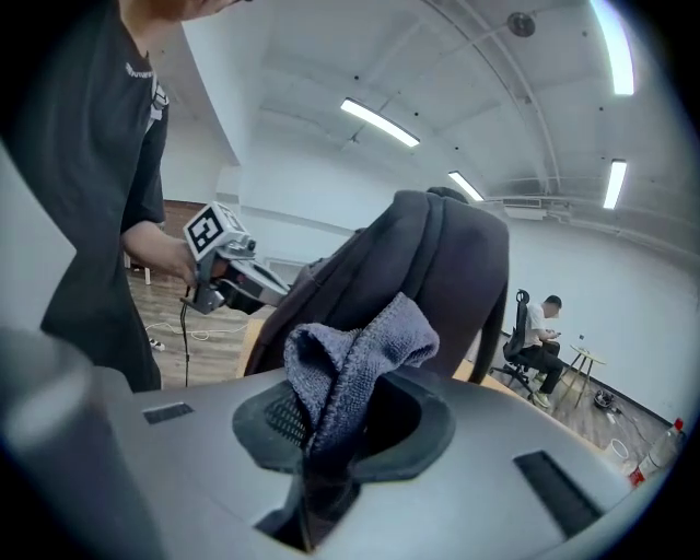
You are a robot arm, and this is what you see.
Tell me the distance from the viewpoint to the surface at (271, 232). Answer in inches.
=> Around 118.0 inches
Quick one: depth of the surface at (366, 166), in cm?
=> Around 324.8 centimetres
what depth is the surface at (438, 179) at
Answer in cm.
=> Around 343.3 centimetres
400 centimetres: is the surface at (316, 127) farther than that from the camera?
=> Nope
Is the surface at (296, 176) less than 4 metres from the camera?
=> Yep
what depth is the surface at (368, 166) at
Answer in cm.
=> Around 325.5 centimetres
